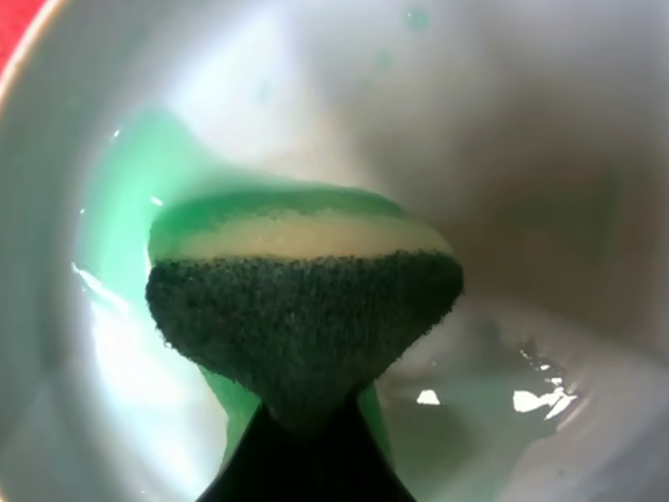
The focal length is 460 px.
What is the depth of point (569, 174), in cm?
9.4
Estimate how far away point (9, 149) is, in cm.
7.6
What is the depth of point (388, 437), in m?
0.113
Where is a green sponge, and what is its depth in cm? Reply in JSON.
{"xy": [303, 280], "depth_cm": 7.8}
